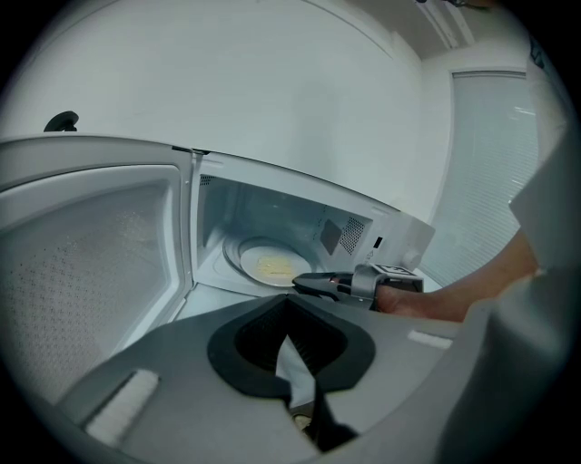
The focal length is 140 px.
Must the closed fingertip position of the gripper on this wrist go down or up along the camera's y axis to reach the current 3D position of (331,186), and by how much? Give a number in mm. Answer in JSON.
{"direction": "up", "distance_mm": 117}

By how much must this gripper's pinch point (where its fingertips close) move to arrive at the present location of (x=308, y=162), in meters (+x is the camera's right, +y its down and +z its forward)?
(0.015, -0.143, 0.056)

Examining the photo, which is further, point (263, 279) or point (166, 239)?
point (263, 279)

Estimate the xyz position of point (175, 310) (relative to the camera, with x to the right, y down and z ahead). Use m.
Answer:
(-0.184, 0.128, 0.163)

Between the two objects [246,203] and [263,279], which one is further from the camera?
[246,203]

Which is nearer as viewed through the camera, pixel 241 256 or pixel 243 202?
pixel 241 256

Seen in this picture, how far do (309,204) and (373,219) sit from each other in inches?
10.11

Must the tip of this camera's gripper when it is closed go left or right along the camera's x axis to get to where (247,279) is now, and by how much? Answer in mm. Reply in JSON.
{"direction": "left", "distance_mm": 91}

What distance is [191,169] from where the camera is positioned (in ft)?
0.49

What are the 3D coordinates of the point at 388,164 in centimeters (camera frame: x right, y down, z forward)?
(15.2, -10.3, 17.2)

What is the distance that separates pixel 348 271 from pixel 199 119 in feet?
1.14

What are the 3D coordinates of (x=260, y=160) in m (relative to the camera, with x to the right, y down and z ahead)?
(-0.039, -0.090, 0.162)

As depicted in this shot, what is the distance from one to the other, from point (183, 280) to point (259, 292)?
13.9 cm

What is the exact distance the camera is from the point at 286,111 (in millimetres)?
139

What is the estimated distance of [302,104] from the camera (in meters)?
0.14

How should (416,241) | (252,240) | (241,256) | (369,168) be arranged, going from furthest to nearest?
(252,240) → (241,256) → (416,241) → (369,168)

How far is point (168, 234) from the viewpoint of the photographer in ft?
0.46

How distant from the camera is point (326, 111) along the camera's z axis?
14.0cm

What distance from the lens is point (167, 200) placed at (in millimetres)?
125

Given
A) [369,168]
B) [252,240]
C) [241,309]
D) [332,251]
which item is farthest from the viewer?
[252,240]

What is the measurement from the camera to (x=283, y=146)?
6.16 inches

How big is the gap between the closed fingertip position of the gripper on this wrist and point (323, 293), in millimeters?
98

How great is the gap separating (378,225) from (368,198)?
0.178ft

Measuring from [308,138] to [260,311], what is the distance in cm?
19.0

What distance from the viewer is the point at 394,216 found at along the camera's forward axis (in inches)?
8.03

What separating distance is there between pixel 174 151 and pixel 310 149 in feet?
0.53

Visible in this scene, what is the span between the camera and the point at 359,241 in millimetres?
236
